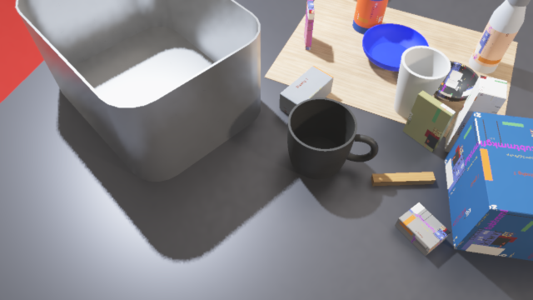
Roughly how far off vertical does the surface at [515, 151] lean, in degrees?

About 90°

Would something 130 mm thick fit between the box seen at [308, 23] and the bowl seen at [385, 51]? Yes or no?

No

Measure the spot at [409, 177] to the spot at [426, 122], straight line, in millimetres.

About 82 mm

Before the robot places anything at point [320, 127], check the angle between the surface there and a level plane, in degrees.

About 82°

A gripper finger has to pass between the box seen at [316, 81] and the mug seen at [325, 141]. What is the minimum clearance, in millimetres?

About 25 mm

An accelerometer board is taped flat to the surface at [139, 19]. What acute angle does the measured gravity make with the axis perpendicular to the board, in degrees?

About 90°

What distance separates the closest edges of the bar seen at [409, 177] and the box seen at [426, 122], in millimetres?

About 41 mm

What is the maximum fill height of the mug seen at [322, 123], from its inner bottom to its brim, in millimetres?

About 73 mm

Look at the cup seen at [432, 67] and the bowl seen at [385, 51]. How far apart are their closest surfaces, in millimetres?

About 34 mm

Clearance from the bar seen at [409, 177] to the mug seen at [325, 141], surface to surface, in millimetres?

About 19 mm

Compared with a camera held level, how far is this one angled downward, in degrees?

About 54°

